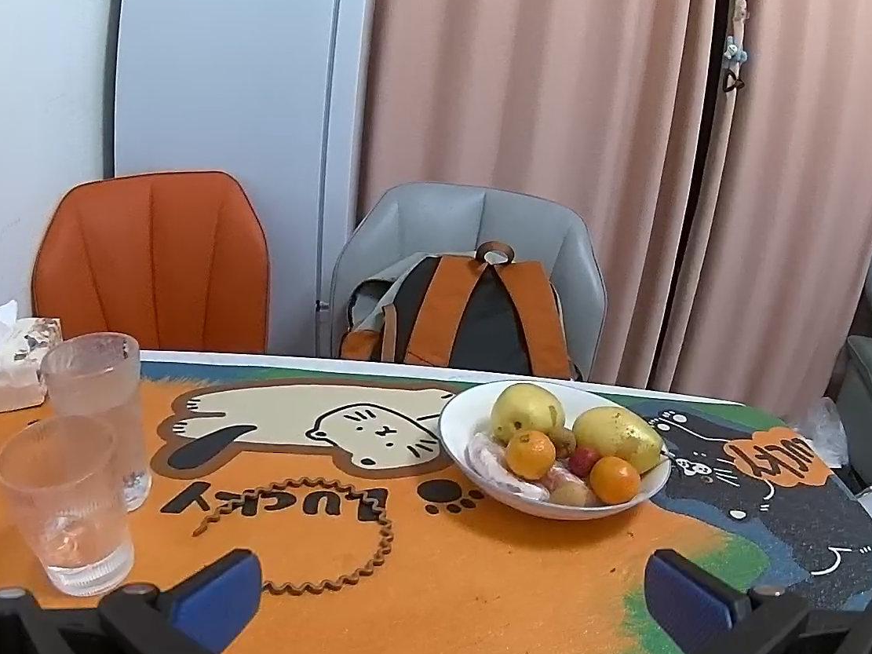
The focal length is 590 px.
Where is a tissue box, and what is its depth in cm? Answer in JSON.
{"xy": [14, 385], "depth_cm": 48.5}
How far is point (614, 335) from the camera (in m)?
1.836
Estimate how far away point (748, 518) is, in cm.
49.8
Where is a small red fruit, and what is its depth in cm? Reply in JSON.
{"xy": [585, 456], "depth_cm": 48.4}
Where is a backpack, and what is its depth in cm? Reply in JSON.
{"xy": [454, 311], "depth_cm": 91.7}
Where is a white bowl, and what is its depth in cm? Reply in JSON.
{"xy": [468, 414], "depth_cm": 54.3}
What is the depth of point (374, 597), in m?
0.377
